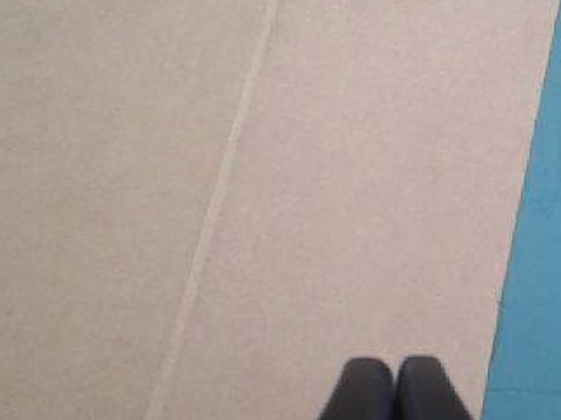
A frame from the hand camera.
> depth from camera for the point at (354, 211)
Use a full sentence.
The point at (354, 211) is at a depth of 287 mm.
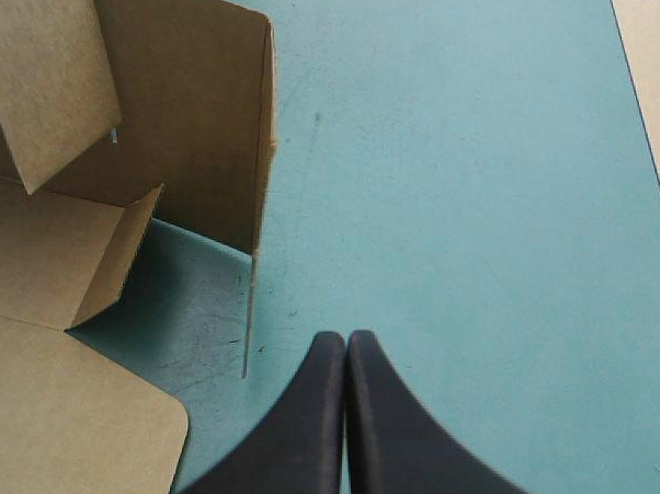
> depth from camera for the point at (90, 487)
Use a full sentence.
The point at (90, 487) is at a depth of 317 mm.
